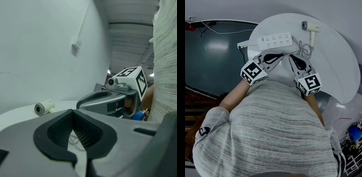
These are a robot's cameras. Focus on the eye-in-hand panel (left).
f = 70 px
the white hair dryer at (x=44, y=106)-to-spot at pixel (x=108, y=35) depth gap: 46 inches
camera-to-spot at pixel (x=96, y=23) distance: 31 inches
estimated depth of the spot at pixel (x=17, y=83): 10 inches
